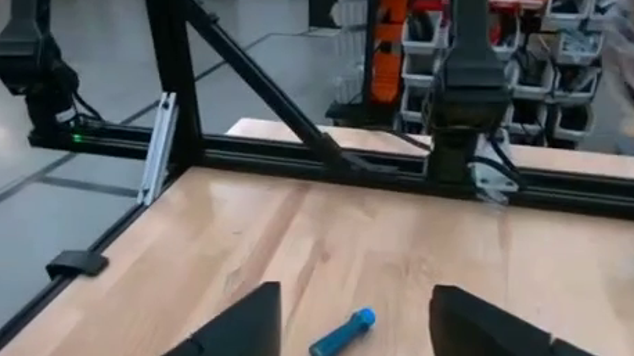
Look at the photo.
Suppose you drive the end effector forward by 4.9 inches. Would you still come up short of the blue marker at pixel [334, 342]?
yes
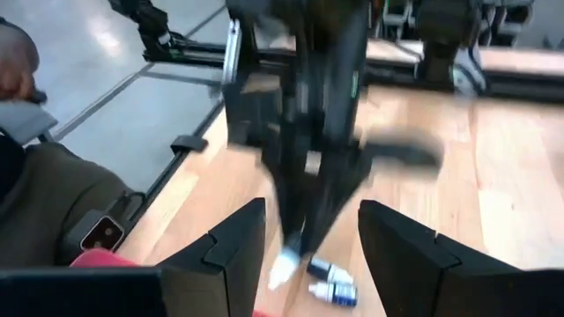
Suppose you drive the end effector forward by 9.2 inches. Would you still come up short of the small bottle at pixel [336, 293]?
no
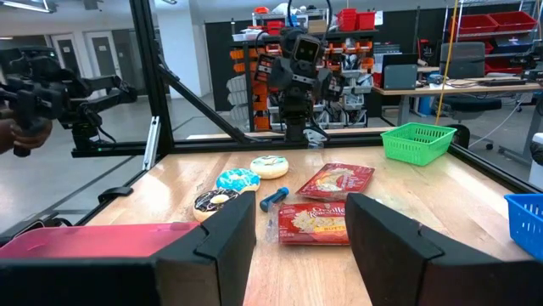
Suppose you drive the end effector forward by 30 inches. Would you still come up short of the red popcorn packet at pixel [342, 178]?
no
